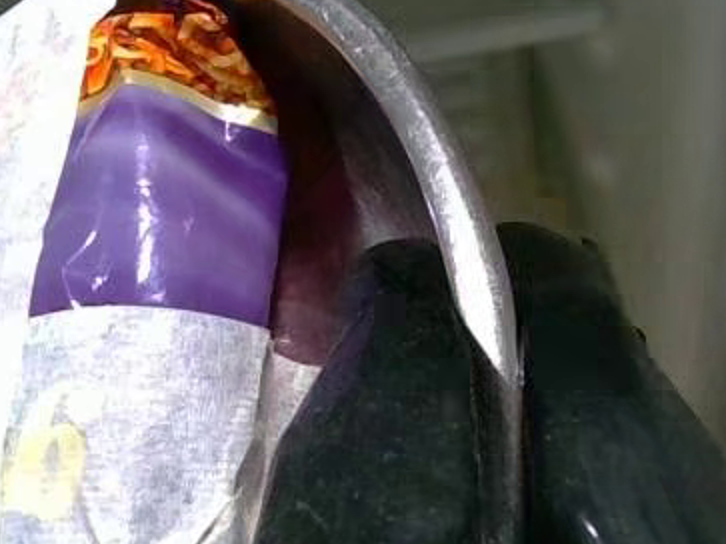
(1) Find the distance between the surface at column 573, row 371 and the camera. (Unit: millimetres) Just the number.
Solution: 66
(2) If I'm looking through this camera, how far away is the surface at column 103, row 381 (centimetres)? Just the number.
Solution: 10.1
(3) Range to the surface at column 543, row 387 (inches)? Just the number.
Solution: 2.6
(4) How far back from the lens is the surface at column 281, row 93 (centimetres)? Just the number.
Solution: 12.5
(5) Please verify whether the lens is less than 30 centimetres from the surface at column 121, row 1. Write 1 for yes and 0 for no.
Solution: 1
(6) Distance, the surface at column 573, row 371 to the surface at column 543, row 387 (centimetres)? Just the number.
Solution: 0.3
